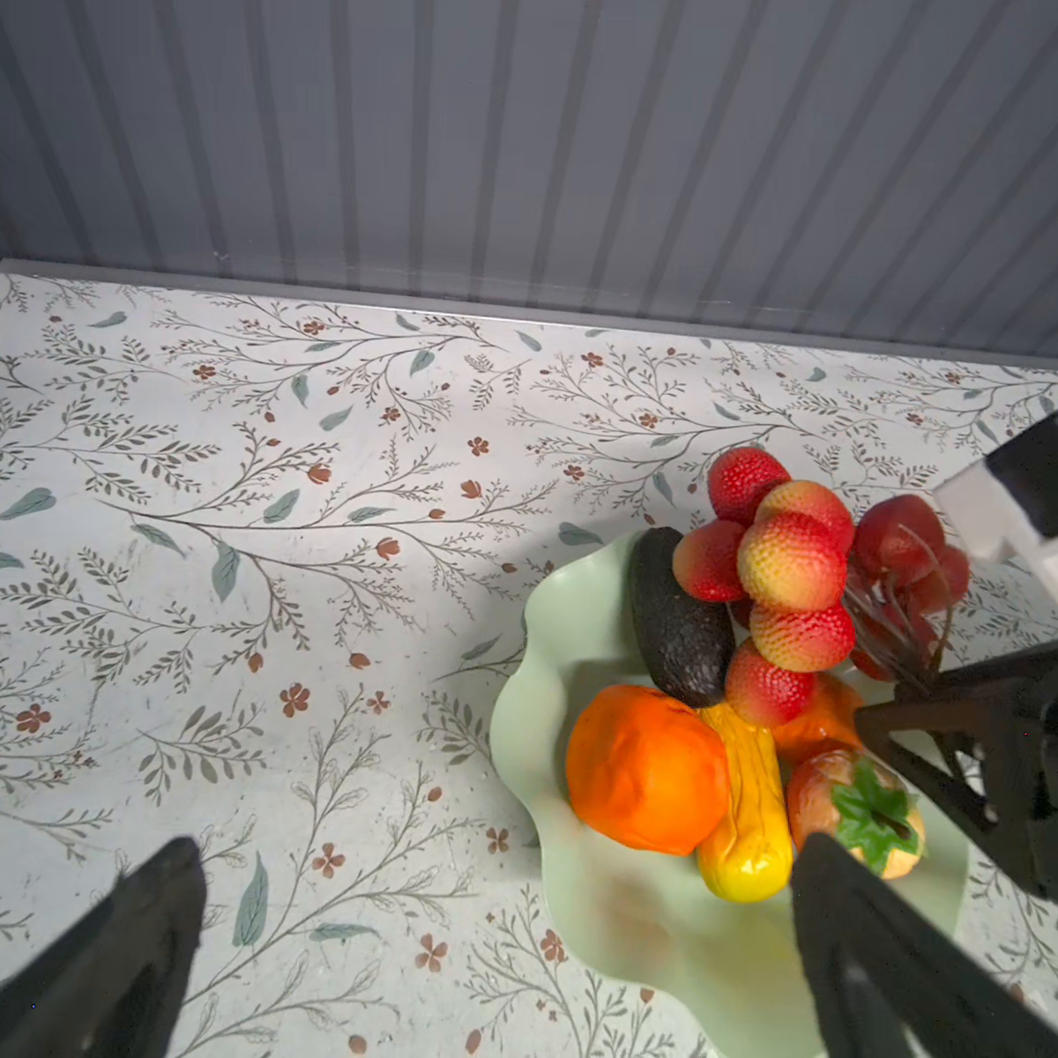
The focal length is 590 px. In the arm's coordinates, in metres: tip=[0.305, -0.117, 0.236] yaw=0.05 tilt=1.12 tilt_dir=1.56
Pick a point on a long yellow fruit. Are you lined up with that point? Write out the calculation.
Long yellow fruit: at (745, 857)
Spot straight below the gripper: (426, 965)
Error right in the image ≈ 0.143 m
Error up in the image ≈ 0.036 m
Image right, in the arm's axes = (cos(yaw), sin(yaw)) = (cos(0.05), sin(0.05)) = (0.999, 0.050)
Image up, in the arm's axes = (-sin(yaw), cos(yaw)) = (-0.050, 0.999)
Move = error right * image right + error up * image up = 0.143 * (0.999, 0.050) + 0.036 * (-0.050, 0.999) = (0.141, 0.043) m
Target = tip + move = (0.305, -0.117) + (0.141, 0.043) = (0.446, -0.074) m
Distance to move = sqrt(0.141^2 + 0.043^2) = 0.147 m
Lined up (within 0.02 m)? 0.147 >= 0.02, so no
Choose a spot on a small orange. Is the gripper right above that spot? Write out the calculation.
Small orange: at (645, 758)
Spot straight below the gripper: (426, 965)
Error right in the image ≈ 0.090 m
Error up in the image ≈ 0.068 m
Image right, in the arm's axes = (cos(yaw), sin(yaw)) = (cos(0.05), sin(0.05)) = (0.999, 0.050)
Image up, in the arm's axes = (-sin(yaw), cos(yaw)) = (-0.050, 0.999)
Move = error right * image right + error up * image up = 0.090 * (0.999, 0.050) + 0.068 * (-0.050, 0.999) = (0.087, 0.072) m
Target = tip + move = (0.305, -0.117) + (0.087, 0.072) = (0.392, -0.045) m
Distance to move = sqrt(0.087^2 + 0.072^2) = 0.113 m
Lined up (within 0.02 m)? 0.113 >= 0.02, so no
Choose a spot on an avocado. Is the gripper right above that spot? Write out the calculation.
Avocado: at (686, 641)
Spot straight below the gripper: (426, 965)
Error right in the image ≈ 0.113 m
Error up in the image ≈ 0.115 m
Image right, in the arm's axes = (cos(yaw), sin(yaw)) = (cos(0.05), sin(0.05)) = (0.999, 0.050)
Image up, in the arm's axes = (-sin(yaw), cos(yaw)) = (-0.050, 0.999)
Move = error right * image right + error up * image up = 0.113 * (0.999, 0.050) + 0.115 * (-0.050, 0.999) = (0.107, 0.121) m
Target = tip + move = (0.305, -0.117) + (0.107, 0.121) = (0.412, 0.004) m
Distance to move = sqrt(0.107^2 + 0.121^2) = 0.162 m
Lined up (within 0.02 m)? 0.162 >= 0.02, so no
